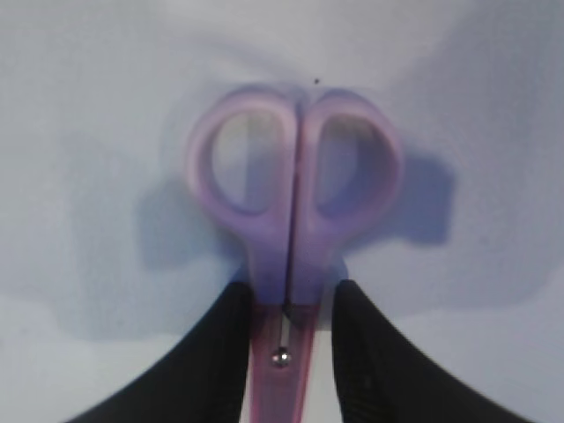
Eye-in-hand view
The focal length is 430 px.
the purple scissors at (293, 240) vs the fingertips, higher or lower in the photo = higher
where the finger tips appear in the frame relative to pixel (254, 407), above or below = above
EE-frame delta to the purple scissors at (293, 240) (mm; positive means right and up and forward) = [0, 22, 0]
